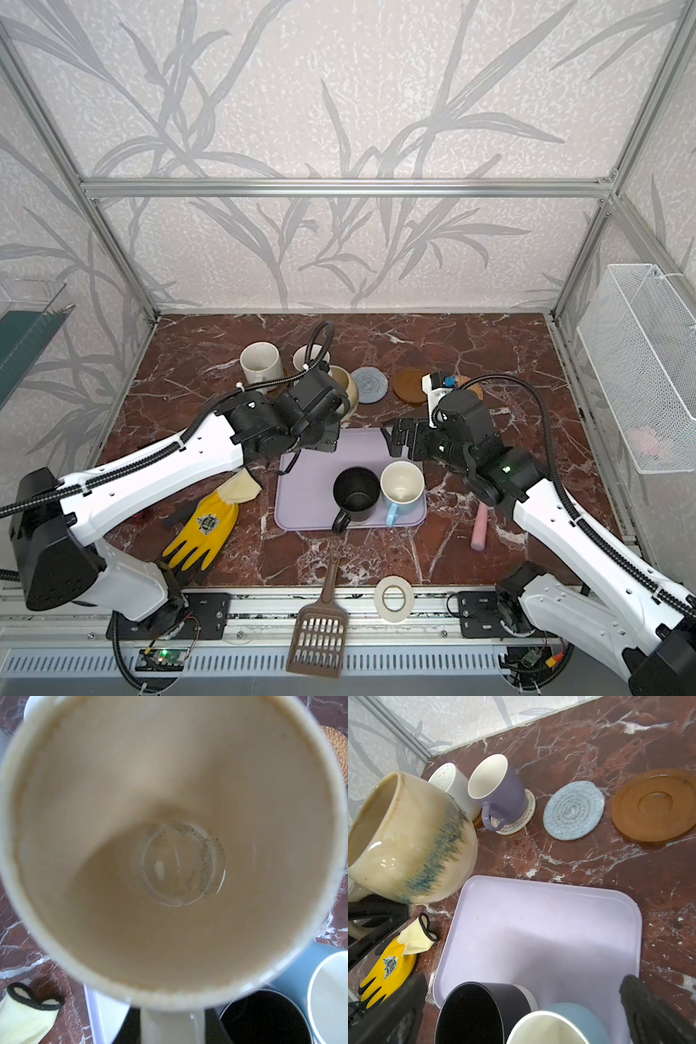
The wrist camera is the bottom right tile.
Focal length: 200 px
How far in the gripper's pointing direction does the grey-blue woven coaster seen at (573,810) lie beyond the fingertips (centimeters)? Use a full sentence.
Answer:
The fingertips would draw level with the grey-blue woven coaster seen at (573,810) after a forward move of 28.0 centimeters.
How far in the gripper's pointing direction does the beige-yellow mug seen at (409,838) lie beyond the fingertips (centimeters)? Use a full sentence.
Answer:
The fingertips would draw level with the beige-yellow mug seen at (409,838) after a forward move of 6.9 centimeters.
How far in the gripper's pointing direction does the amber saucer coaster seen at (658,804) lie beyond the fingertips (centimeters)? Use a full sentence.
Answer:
The fingertips would draw level with the amber saucer coaster seen at (658,804) after a forward move of 21.7 centimeters.
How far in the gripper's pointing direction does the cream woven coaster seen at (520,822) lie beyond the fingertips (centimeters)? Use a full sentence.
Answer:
The fingertips would draw level with the cream woven coaster seen at (520,822) after a forward move of 32.3 centimeters.
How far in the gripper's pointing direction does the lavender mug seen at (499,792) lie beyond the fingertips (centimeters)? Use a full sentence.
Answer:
The fingertips would draw level with the lavender mug seen at (499,792) after a forward move of 28.6 centimeters.
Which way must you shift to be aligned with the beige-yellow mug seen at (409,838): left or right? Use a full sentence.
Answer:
To reach the beige-yellow mug seen at (409,838), the hand has to go left.
